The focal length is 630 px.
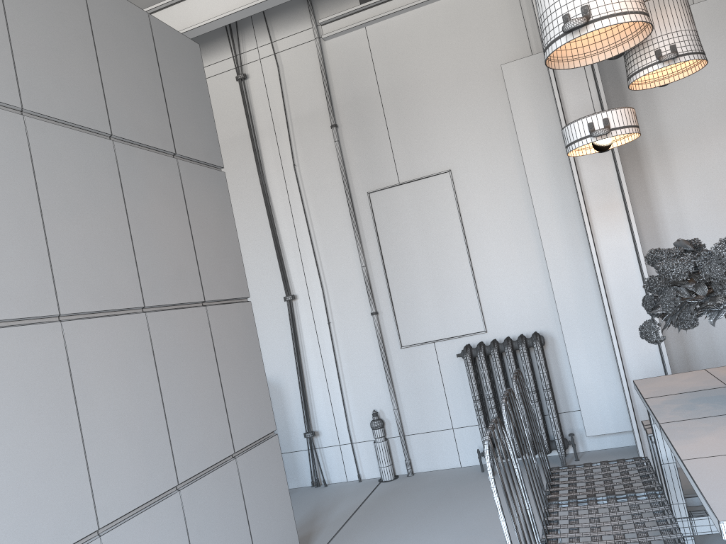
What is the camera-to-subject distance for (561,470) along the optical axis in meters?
2.94

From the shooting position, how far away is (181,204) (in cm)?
336

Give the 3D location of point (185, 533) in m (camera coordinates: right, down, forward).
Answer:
(-0.79, 1.17, 2.81)

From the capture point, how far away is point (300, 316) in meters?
5.48

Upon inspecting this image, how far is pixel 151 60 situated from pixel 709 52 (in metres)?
3.68

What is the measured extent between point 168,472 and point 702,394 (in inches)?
89.1

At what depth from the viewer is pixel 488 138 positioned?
4972 mm

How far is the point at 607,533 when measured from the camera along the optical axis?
85.5 inches

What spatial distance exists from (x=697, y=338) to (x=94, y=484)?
391 cm

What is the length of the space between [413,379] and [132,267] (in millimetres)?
2880

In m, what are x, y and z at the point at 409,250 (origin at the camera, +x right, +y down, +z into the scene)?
(0.38, -0.18, 5.17)

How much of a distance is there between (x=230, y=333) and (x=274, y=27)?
126 inches

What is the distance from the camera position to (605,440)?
15.5ft

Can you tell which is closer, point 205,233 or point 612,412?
point 205,233

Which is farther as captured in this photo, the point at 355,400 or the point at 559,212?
the point at 355,400

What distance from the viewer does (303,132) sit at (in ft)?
17.9

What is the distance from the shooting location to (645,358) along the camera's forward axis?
13.3ft

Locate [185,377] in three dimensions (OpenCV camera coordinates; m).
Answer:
(-0.86, 0.51, 3.06)

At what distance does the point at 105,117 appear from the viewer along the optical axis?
9.57 feet

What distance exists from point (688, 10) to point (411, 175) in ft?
8.93

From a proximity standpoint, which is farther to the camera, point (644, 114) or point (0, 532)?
point (644, 114)

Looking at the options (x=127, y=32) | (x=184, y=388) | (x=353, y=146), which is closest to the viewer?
(x=184, y=388)

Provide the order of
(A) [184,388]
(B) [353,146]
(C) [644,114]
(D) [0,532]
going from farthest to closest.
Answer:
(B) [353,146] → (C) [644,114] → (A) [184,388] → (D) [0,532]
